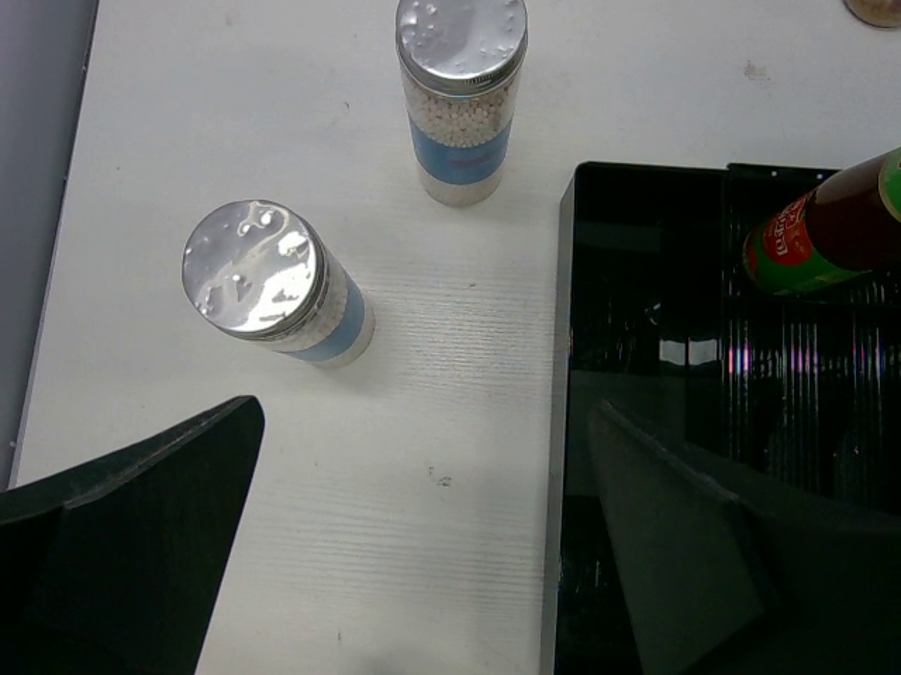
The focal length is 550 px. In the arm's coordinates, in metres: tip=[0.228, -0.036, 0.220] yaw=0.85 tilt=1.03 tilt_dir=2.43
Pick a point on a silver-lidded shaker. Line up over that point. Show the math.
Silver-lidded shaker: at (261, 274)
Going straight down, the gripper lands at: (441, 419)
Error right in the picture ≈ -0.071 m
Error up in the picture ≈ 0.055 m
Picture right, in the arm's axes = (cos(yaw), sin(yaw)) = (cos(0.85), sin(0.85)) = (0.660, 0.751)
Picture up, in the arm's axes = (-sin(yaw), cos(yaw)) = (-0.751, 0.660)
Move = error right × picture right + error up × picture up = -0.071 × (0.660, 0.751) + 0.055 × (-0.751, 0.660) = (-0.088, -0.017) m
Target = tip + move = (0.228, -0.036) + (-0.088, -0.017) = (0.140, -0.053) m
Distance to move = √((-0.088)² + (-0.017)²) = 0.090 m
Already lined up (within 0.02 m)? 0.090 ≥ 0.02, so no
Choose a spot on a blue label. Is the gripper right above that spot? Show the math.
Blue label: at (452, 165)
Going straight down, the gripper lands at: (441, 419)
Error right in the picture ≈ 0.006 m
Error up in the picture ≈ 0.143 m
Picture right, in the arm's axes = (cos(yaw), sin(yaw)) = (cos(0.85), sin(0.85)) = (0.660, 0.751)
Picture up, in the arm's axes = (-sin(yaw), cos(yaw)) = (-0.751, 0.660)
Move = error right × picture right + error up × picture up = 0.006 × (0.660, 0.751) + 0.143 × (-0.751, 0.660) = (-0.103, 0.099) m
Target = tip + move = (0.228, -0.036) + (-0.103, 0.099) = (0.125, 0.063) m
Distance to move = √((-0.103)² + 0.099²) = 0.143 m
Lined up (within 0.02 m)? 0.143 ≥ 0.02, so no
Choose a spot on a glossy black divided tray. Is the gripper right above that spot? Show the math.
Glossy black divided tray: at (780, 386)
Going straight down, the gripper lands at: (441, 419)
Error right in the picture ≈ 0.216 m
Error up in the picture ≈ 0.022 m
Picture right, in the arm's axes = (cos(yaw), sin(yaw)) = (cos(0.85), sin(0.85)) = (0.660, 0.751)
Picture up, in the arm's axes = (-sin(yaw), cos(yaw)) = (-0.751, 0.660)
Move = error right × picture right + error up × picture up = 0.216 × (0.660, 0.751) + 0.022 × (-0.751, 0.660) = (0.126, 0.177) m
Target = tip + move = (0.228, -0.036) + (0.126, 0.177) = (0.354, 0.141) m
Distance to move = √(0.126² + 0.177²) = 0.217 m
Lined up (within 0.02 m)? 0.217 ≥ 0.02, so no
